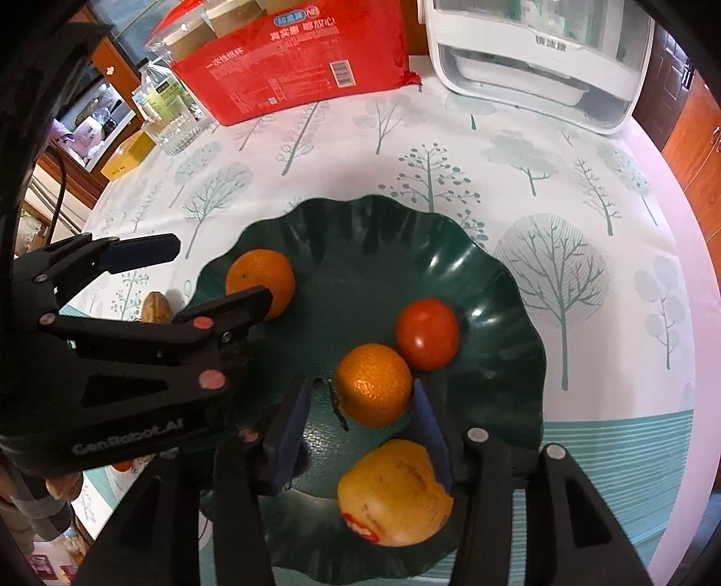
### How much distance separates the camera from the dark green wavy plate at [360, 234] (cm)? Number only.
17.3

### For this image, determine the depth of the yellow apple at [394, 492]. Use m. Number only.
0.087

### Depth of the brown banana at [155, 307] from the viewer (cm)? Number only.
18.7

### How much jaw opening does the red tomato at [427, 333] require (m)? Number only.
0.032

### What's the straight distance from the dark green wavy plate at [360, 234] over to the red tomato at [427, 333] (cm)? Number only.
8.0

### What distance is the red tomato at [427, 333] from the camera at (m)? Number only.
0.131

